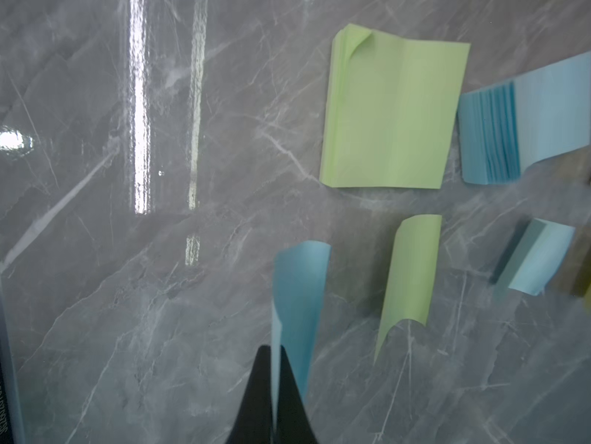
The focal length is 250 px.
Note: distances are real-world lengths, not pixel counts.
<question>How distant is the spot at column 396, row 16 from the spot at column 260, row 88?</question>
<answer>About 8.7 centimetres.</answer>
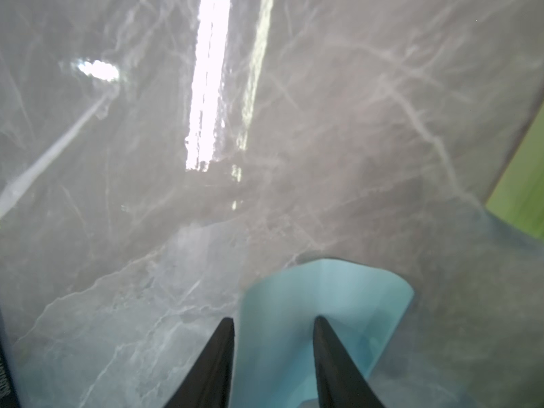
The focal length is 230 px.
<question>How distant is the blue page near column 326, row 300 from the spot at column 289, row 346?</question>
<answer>About 3.1 centimetres.</answer>
